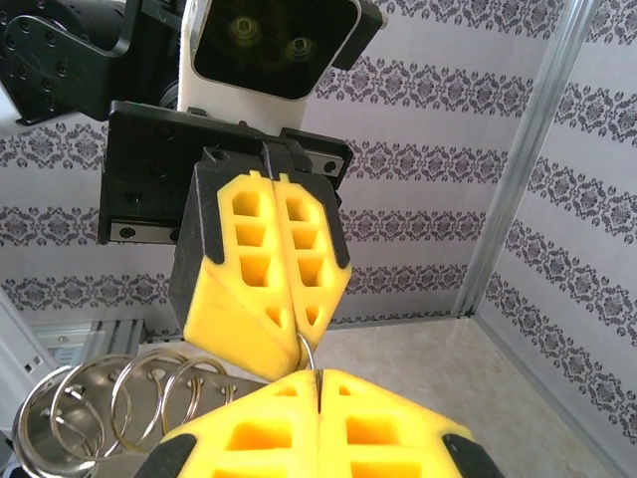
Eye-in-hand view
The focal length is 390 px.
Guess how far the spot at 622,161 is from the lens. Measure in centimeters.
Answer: 60.9 cm.
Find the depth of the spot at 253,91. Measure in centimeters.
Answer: 13.5 cm.
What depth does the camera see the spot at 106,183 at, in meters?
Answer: 0.140 m.
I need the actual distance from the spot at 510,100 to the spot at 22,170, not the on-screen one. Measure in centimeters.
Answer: 82.6 cm.
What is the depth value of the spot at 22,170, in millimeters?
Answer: 578 mm.
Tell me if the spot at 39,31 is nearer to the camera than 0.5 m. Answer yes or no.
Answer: Yes.
